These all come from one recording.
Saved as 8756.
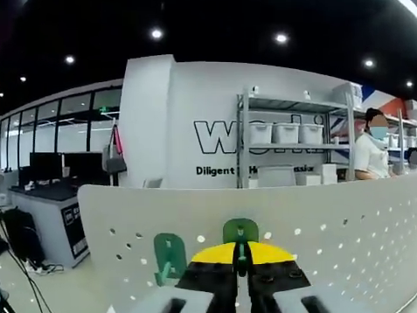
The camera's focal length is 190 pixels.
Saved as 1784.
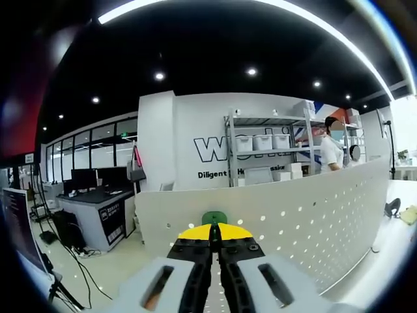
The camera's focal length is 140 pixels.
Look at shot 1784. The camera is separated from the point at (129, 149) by 3.0m.
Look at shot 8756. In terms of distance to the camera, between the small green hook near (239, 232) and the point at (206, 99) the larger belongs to the point at (206, 99).
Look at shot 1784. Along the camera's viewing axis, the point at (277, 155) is 2.6m out.
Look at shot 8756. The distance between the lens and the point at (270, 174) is 2.0m.
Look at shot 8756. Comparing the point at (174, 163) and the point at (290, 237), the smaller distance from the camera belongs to the point at (290, 237).
